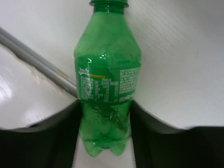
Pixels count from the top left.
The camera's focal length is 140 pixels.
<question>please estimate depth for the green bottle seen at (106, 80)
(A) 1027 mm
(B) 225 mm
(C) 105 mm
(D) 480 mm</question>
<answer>C</answer>
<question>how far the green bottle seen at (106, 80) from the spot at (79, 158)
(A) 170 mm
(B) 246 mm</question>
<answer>A</answer>
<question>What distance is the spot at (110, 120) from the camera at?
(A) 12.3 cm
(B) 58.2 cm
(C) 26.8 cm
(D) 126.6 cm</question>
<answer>A</answer>
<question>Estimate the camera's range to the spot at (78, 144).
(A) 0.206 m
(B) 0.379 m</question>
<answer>A</answer>
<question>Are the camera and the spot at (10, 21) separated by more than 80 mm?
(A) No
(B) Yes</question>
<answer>B</answer>
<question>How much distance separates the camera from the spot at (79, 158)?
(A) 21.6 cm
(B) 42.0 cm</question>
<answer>A</answer>
